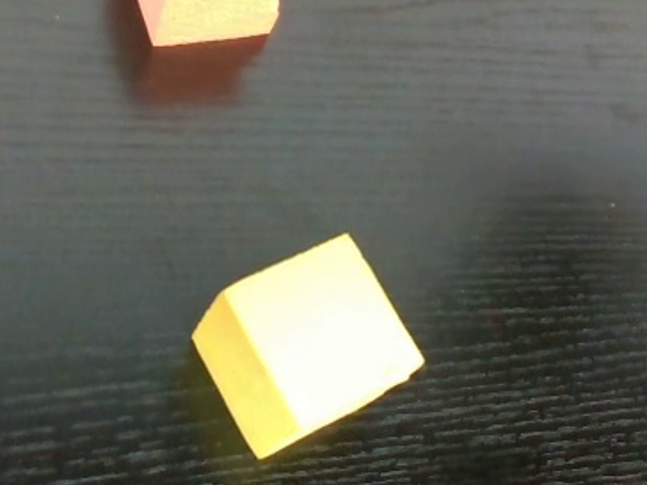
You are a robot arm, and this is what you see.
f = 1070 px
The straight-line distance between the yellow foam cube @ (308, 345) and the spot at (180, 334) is 5 centimetres.
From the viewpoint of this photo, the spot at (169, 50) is 31 centimetres away.
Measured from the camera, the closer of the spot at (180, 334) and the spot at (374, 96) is the spot at (180, 334).
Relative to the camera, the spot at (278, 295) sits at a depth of 25 centimetres.
